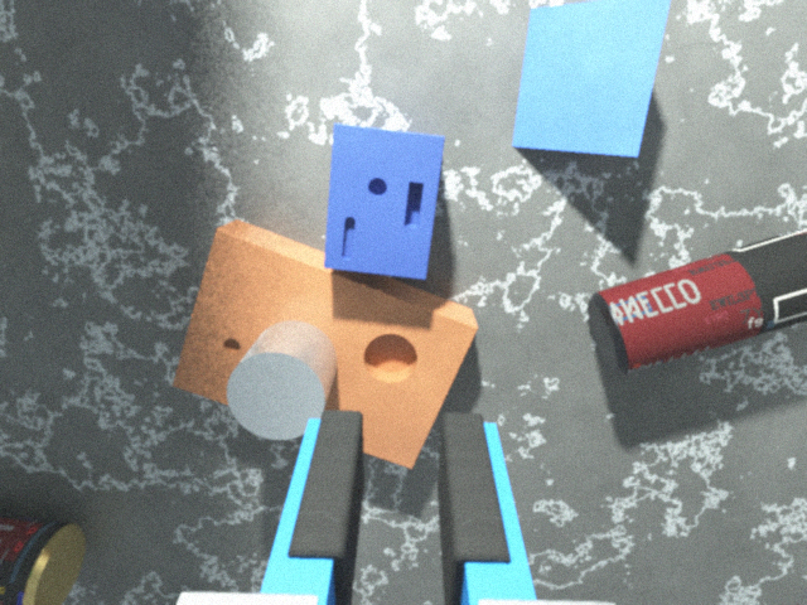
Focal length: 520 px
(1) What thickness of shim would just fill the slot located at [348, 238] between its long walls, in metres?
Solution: 0.006 meters.
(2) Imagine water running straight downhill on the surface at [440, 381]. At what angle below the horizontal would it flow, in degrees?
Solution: 0°.
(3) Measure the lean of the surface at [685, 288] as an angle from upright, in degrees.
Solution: 36°.
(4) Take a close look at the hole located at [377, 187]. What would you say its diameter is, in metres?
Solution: 0.010 meters.
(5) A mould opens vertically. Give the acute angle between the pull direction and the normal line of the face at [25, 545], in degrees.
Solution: 74°.
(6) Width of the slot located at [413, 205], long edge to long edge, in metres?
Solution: 0.008 meters.
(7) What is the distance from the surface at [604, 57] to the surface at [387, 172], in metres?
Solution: 0.128 meters.
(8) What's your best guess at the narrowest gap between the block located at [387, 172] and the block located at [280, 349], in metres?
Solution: 0.008 meters.
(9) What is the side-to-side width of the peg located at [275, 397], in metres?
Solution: 0.052 meters.
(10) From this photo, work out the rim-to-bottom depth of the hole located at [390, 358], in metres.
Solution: 0.015 meters.
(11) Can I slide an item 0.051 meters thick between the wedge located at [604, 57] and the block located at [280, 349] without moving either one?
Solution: Yes.
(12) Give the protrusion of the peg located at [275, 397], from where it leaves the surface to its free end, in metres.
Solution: 0.048 meters.
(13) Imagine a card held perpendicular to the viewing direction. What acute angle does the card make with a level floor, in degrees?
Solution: 18°.
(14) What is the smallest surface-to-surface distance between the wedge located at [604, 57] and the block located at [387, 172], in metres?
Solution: 0.045 meters.
